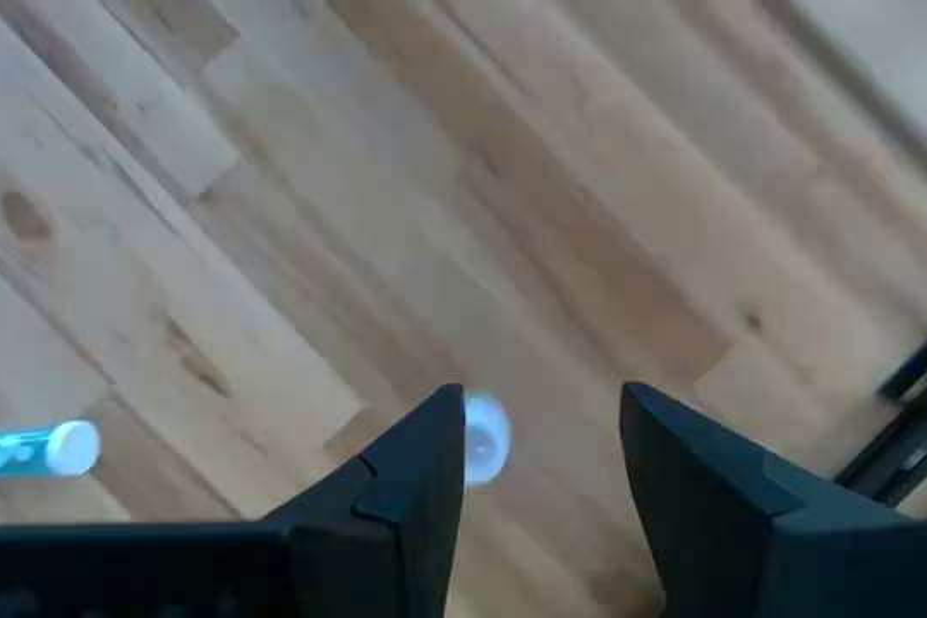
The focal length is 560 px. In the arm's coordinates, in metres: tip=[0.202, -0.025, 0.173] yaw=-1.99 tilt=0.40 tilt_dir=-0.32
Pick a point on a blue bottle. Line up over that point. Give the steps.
Blue bottle: pixel (54, 452)
Where the gripper would land: (534, 358)
Offset right in the picture ≈ -0.237 m
Offset up in the picture ≈ -0.045 m
Picture right, in the arm's axes = (cos(yaw), sin(yaw)) = (cos(-1.99), sin(-1.99)) = (-0.407, -0.913)
Picture up, in the arm's axes = (-sin(yaw), cos(yaw)) = (0.913, -0.407)
Move = offset right * picture right + offset up * picture up = -0.237 * (-0.407, -0.913) + (-0.045) * (0.913, -0.407) = (0.055, 0.235) m
Goal = tip + move = (0.202, -0.025) + (0.055, 0.235) = (0.257, 0.210) m
Length of the move = sqrt(0.055^2 + 0.235^2) = 0.241 m
Lined up before moving (within 0.02 m)? 0.241 >= 0.02, so no
